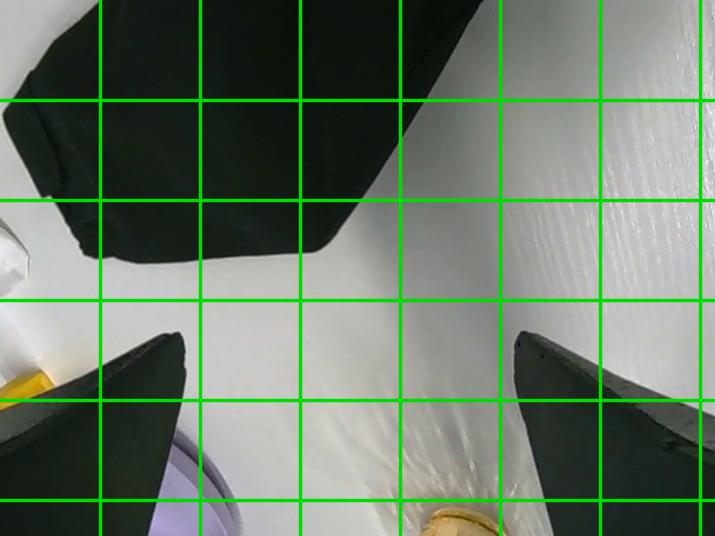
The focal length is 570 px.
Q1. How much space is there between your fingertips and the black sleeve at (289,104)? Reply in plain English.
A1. 5.5 inches away.

